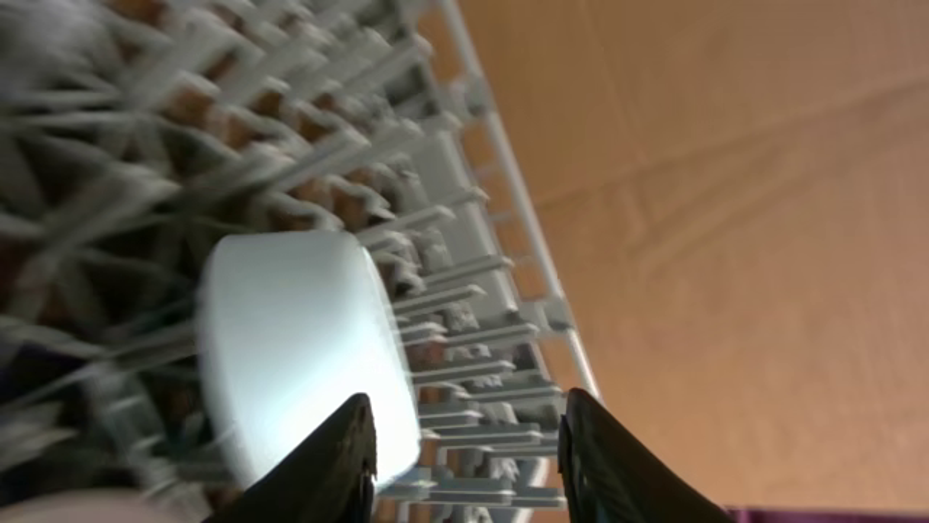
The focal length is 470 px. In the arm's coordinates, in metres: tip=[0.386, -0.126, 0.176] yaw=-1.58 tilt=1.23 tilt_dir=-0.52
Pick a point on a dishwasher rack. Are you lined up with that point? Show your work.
Dishwasher rack: at (243, 116)
Where the gripper would land if it went straight down: (101, 479)
Error right in the image ≈ -0.004 m
Error up in the image ≈ 0.182 m
Image right, in the arm's axes = (cos(yaw), sin(yaw)) = (cos(-1.58), sin(-1.58)) = (-0.009, -1.000)
Image up, in the arm's axes = (-sin(yaw), cos(yaw)) = (1.000, -0.009)
Move = error right × image right + error up × image up = -0.004 × (-0.009, -1.000) + 0.182 × (1.000, -0.009) = (0.182, 0.002) m
Target = tip + move = (0.386, -0.126) + (0.182, 0.002) = (0.568, -0.124) m
Length of the move = √(0.182² + 0.002²) = 0.182 m
Lined up (within 0.02 m)? 0.182 ≥ 0.02, so no
